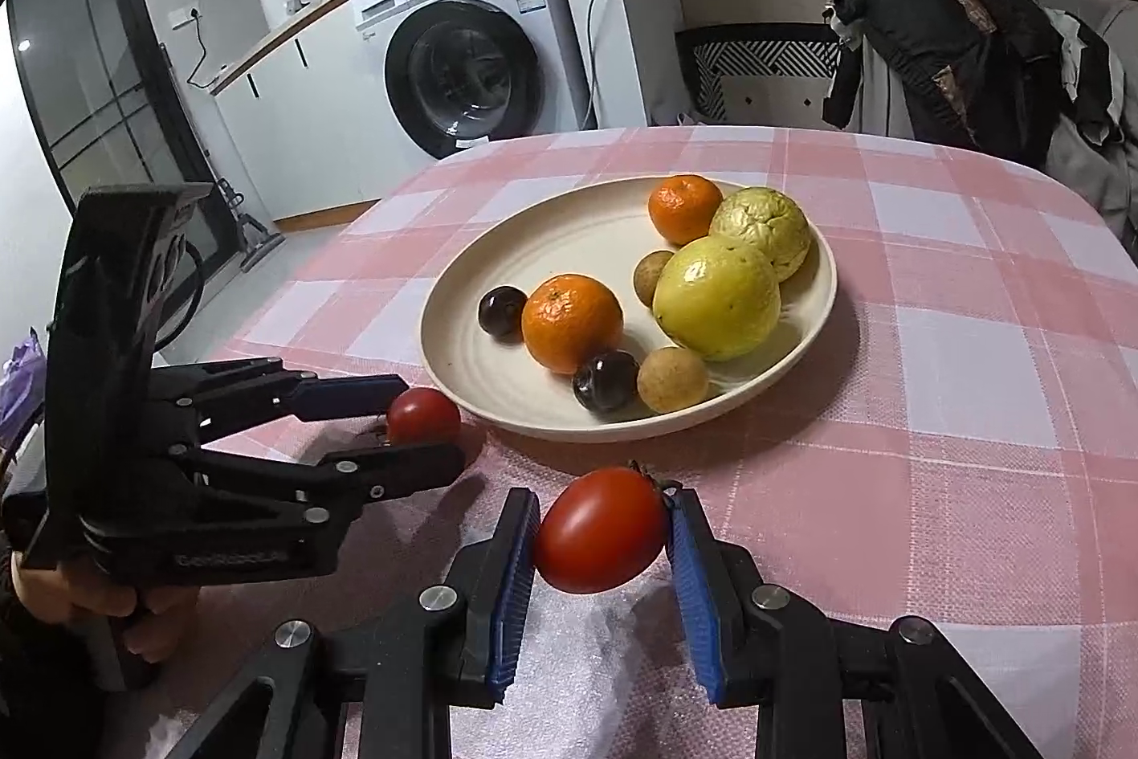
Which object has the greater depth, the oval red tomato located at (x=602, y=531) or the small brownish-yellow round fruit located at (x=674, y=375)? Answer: the small brownish-yellow round fruit
